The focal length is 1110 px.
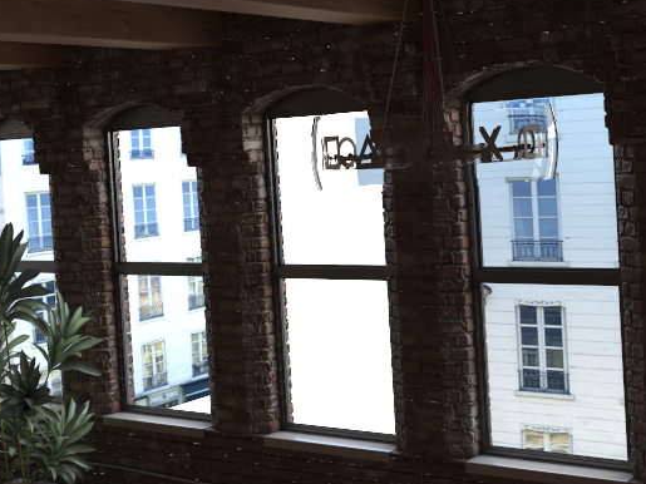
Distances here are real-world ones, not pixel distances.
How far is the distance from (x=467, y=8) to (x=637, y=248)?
5.13 feet

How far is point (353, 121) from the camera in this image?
3.33 meters

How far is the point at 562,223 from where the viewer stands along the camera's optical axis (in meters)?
5.88

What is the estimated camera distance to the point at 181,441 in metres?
7.55

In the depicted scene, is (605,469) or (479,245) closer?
(605,469)

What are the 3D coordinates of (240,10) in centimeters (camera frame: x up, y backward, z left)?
(109, -522, 39)

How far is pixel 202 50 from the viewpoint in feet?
22.3

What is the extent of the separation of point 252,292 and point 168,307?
906 mm

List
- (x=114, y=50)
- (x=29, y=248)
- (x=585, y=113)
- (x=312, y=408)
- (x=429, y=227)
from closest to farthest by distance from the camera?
(x=585, y=113) < (x=429, y=227) < (x=312, y=408) < (x=114, y=50) < (x=29, y=248)

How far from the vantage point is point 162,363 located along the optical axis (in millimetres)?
7830

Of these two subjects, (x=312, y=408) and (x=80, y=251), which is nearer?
(x=312, y=408)

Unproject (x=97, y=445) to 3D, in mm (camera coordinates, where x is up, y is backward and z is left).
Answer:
(-1416, -8056, 1565)

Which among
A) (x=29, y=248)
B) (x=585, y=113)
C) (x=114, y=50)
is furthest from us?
(x=29, y=248)

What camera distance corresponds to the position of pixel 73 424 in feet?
25.7

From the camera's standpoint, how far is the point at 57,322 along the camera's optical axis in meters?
7.68

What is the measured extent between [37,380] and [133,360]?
71 cm

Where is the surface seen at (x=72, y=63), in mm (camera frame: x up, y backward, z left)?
(1238, -7786, 1723)

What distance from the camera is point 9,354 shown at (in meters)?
8.01

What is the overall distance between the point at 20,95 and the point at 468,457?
4194mm

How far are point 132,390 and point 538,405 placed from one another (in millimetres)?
3203

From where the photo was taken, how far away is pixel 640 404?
554 centimetres

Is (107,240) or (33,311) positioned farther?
(107,240)

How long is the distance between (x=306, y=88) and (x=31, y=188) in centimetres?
279
